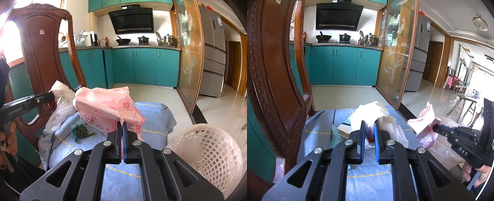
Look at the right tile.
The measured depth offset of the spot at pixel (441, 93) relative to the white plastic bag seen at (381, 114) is 2.48 m.
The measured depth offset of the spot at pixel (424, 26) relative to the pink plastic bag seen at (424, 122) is 1.31 m.
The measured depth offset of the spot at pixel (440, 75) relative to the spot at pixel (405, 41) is 2.40 m.
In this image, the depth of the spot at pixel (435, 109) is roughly 1.61 m.
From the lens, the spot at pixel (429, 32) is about 1.54 m away.
